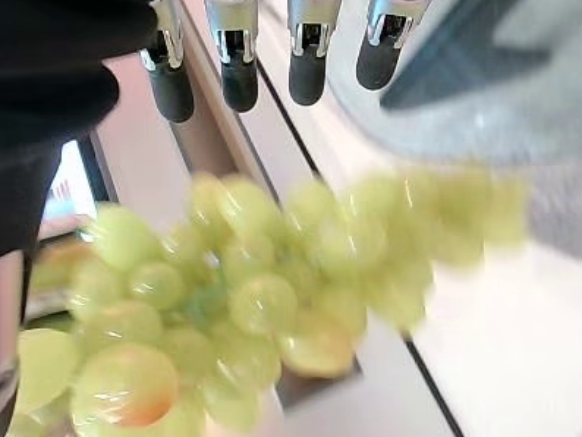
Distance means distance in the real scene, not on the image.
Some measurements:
The direct distance between point (34, 167) and point (277, 292) works out to 8.3 cm.
Point (34, 167) sits 5.9 cm from the camera.
Point (277, 292) is at a depth of 13.2 cm.
The distance from the camera to point (54, 47) comes out to 5.4 cm.
Between point (251, 395) and point (71, 65), the more distant from the lens is point (251, 395).
The range from the camera to point (393, 56) is 15.8 cm.
From where the picture was taken, point (204, 409) is about 13.4 cm away.
As the crow flies, point (54, 47) to point (204, 409) is 11.0 cm.
